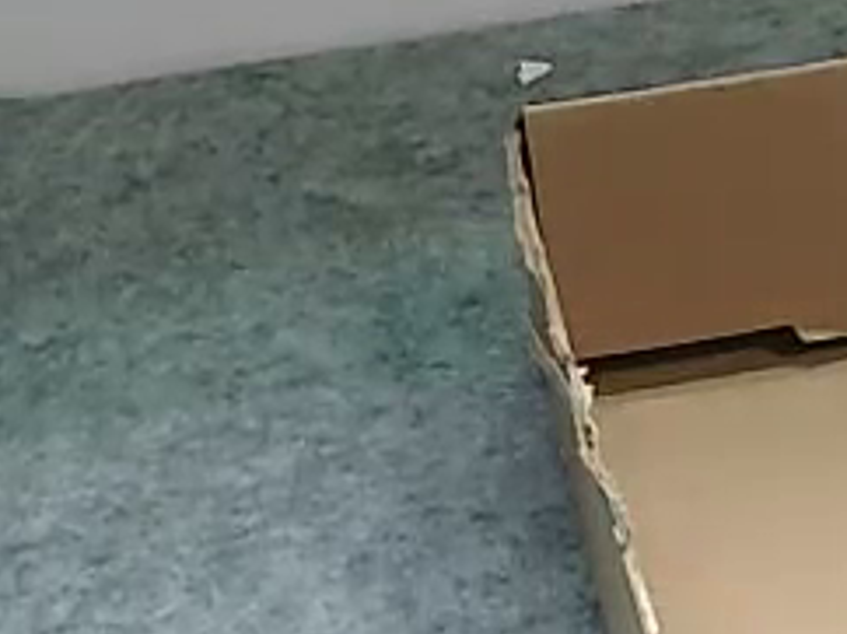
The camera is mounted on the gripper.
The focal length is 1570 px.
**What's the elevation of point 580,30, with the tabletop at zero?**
0 millimeters

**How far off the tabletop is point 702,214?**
33 millimeters

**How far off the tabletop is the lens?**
203 millimeters

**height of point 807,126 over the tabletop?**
45 millimeters

